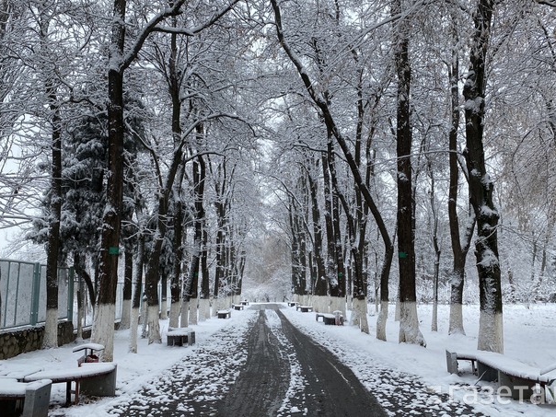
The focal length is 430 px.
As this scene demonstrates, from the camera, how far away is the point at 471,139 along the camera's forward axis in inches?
412

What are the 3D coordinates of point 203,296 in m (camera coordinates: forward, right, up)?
(26.50, -4.55, -5.43)

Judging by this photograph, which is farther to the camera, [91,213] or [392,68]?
[91,213]

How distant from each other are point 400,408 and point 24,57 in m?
11.7

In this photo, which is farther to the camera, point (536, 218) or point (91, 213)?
point (536, 218)

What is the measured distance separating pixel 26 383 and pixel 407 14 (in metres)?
8.48

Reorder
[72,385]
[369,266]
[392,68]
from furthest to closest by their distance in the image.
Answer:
1. [369,266]
2. [392,68]
3. [72,385]

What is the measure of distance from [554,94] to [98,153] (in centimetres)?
1597

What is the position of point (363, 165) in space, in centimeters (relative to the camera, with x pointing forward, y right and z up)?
(1957, 387, 197)

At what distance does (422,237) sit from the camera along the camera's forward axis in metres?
36.2

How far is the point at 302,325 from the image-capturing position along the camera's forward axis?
78.0 feet

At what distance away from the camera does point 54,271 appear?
1363 cm

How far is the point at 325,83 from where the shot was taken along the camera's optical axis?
9571 mm

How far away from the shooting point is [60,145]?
14.2m

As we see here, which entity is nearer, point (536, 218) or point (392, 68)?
point (392, 68)

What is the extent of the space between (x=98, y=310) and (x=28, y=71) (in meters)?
6.97

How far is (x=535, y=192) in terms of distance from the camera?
644 inches

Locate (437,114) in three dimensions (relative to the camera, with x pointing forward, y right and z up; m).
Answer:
(17.72, 6.58, 3.87)

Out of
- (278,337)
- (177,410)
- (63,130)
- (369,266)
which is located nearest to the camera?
(177,410)

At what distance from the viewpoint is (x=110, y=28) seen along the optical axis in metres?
11.8

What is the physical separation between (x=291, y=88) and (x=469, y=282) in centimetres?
4183

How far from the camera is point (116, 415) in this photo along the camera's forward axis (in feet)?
20.0

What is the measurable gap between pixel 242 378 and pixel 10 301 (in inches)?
292
